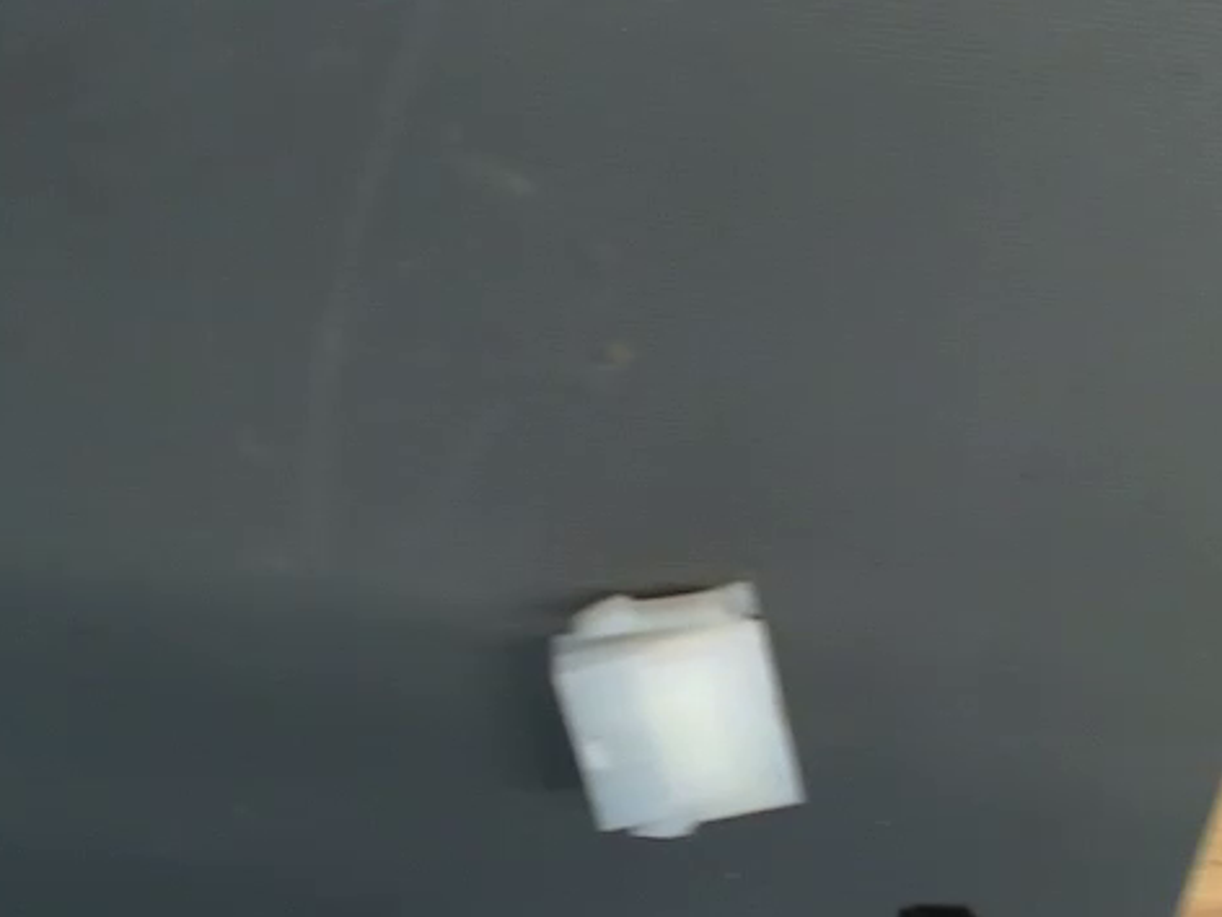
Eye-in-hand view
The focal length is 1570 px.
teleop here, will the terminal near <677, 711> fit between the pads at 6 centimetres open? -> Yes.
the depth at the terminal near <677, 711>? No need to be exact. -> Estimated at 7 inches.
